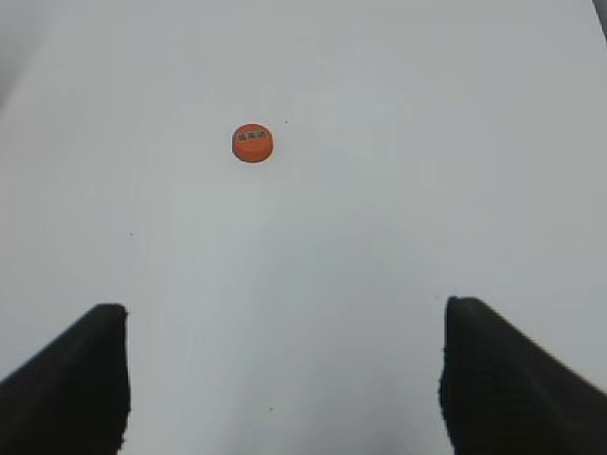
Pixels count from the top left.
* **depth reading for the spot at (413, 27):** 0.545 meters
* **the spot at (535, 294) distance to camera:** 0.392 meters
* **depth reading for the spot at (585, 206):** 0.438 meters
* **the spot at (101, 430) distance to camera:** 0.103 meters
* **the spot at (101, 430) distance from the spot at (413, 27):** 0.508 meters
* **camera proximity the spot at (221, 372) vs the spot at (168, 67):** The spot at (221, 372)
